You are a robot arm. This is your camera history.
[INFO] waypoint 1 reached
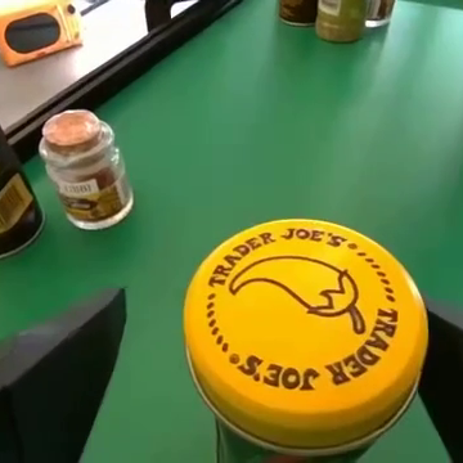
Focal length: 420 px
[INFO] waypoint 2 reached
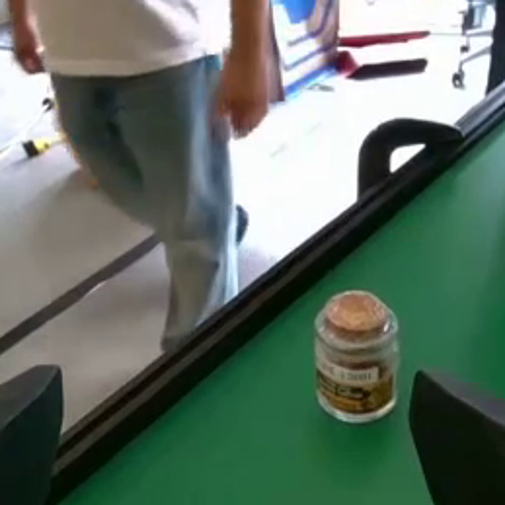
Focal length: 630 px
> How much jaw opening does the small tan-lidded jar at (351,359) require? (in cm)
about 4.0 cm
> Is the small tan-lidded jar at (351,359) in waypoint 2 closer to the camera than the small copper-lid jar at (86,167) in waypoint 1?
no
